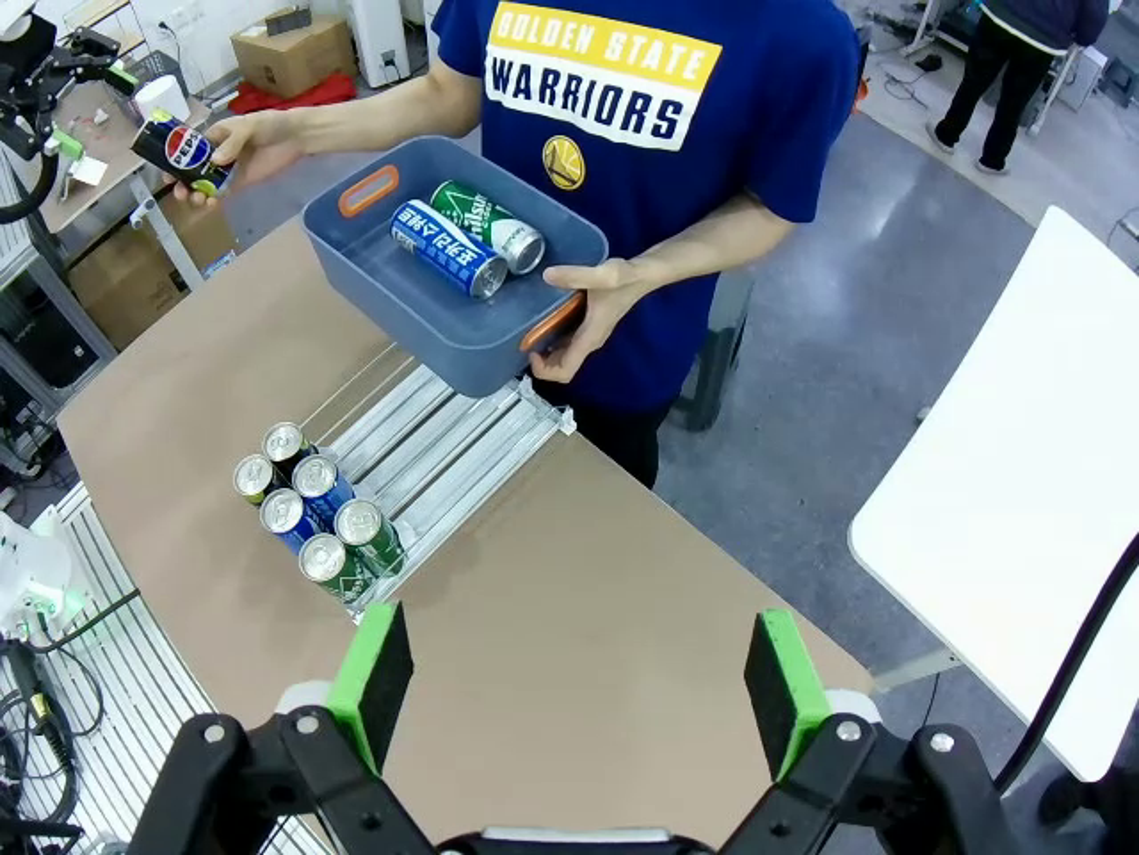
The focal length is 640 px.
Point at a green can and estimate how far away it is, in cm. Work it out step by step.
Location: (369, 535)
Endpoints: (354, 553), (389, 522)
Span in the image = √((389 − 354)² + (553 − 522)²) = 47 px
Actual span ≈ 5.0 cm
Distance = focal length × actual span / span in the image = 640 × 5.0 / 47 = 68.1 cm
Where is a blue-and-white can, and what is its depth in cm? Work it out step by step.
Location: (424, 232)
Endpoints: (435, 266), (461, 230)
Span in the image = √((461 − 435)² + (266 − 230)²) = 44 px
Actual span ≈ 4.5 cm
Distance = focal length × actual span / span in the image = 640 × 4.5 / 44 = 65.5 cm
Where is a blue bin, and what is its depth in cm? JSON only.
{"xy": [472, 325], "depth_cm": 63.6}
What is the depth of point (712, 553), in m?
0.775
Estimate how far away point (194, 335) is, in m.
0.935
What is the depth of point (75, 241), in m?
1.760
